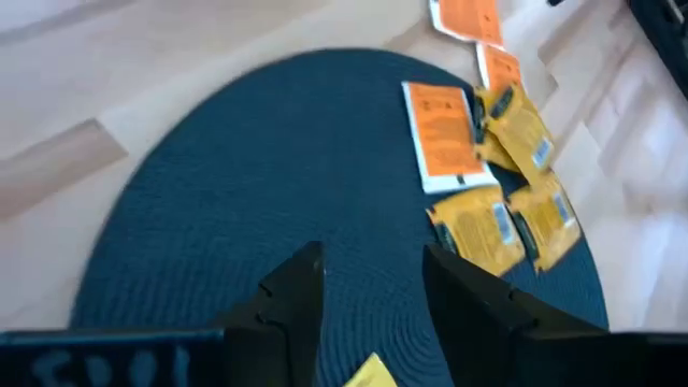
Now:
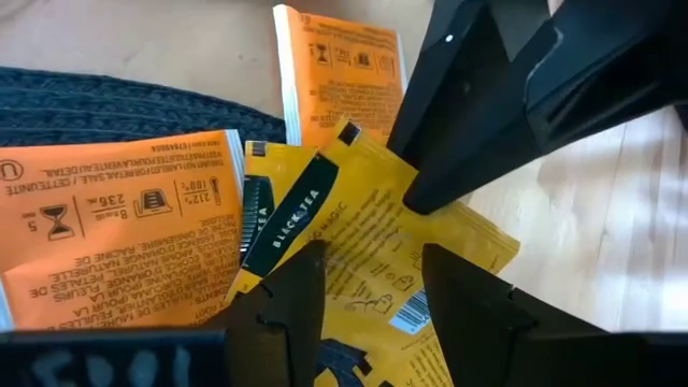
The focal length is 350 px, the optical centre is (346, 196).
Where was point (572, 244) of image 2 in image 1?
[622, 208]
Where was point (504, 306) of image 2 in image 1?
on the gripper
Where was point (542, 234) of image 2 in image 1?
[601, 193]
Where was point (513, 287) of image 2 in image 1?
on the gripper
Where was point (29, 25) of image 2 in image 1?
[419, 49]
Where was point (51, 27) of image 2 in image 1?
[423, 50]
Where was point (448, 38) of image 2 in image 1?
moved
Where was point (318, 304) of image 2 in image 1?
on the gripper
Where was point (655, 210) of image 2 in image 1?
out of view
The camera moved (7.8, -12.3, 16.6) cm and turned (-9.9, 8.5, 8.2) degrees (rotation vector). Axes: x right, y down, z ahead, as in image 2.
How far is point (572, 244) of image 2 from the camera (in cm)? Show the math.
In image 1: (622, 208)
Lens distortion: small
Corrected for the turn = (622, 208) rotated by (9.9, -8.5, -8.2) degrees = (545, 116)
Shift in y = 116 - 244 = -128 px
Pixels from centre = 116 - 196 = -80 px
Depth = (focal length × move down - pixels from centre × move ahead) / shift = (350 × (-12.3) - (-80) × 16.6) / (-128) = (-4305 - (-1328)) / (-128) = -2977 / (-128) = 23.3 cm
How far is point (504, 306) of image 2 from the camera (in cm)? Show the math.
In image 1: it moves with the camera, so can't triangulate
Estimated depth ≈ 6.7 cm
